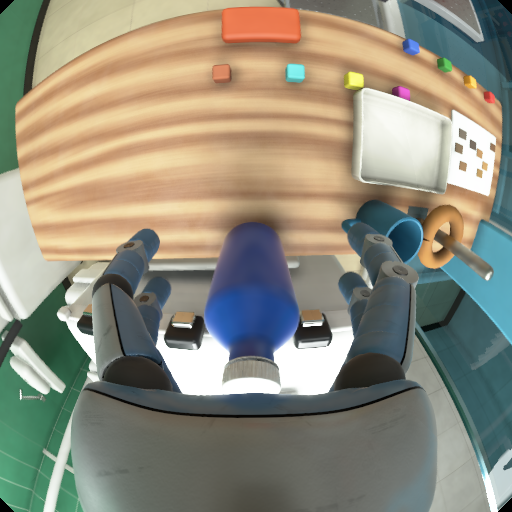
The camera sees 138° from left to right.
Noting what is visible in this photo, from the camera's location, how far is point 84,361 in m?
1.336

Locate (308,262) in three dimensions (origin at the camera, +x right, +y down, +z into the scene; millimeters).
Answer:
(130, 16, 515)

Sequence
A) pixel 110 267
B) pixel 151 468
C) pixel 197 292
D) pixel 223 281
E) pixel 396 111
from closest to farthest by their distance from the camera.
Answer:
pixel 151 468 < pixel 110 267 < pixel 223 281 < pixel 396 111 < pixel 197 292

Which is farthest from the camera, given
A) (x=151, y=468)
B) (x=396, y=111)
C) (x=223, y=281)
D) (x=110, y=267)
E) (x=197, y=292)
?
(x=197, y=292)

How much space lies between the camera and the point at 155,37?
0.517 ft

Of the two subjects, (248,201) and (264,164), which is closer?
(264,164)

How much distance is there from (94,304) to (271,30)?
12.40 inches

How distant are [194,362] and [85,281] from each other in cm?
105.1

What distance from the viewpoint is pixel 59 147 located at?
220 millimetres

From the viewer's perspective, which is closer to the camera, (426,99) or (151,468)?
(151,468)

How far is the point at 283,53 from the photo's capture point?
18.4 cm

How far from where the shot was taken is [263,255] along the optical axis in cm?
21.2

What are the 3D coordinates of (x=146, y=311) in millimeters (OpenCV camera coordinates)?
(-63, 32, 109)

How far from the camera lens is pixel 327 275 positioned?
1.517 ft

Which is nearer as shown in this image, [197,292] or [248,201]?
[248,201]

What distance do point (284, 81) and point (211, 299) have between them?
0.272m

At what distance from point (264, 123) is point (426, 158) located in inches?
10.48

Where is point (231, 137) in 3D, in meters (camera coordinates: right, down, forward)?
(-0.032, -0.153, 0.243)

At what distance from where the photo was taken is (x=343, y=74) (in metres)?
0.194

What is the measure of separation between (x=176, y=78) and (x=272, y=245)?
259mm

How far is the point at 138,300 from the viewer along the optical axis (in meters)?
0.117

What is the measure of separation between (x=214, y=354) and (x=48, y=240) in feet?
1.422

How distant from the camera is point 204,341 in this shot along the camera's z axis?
0.332 meters
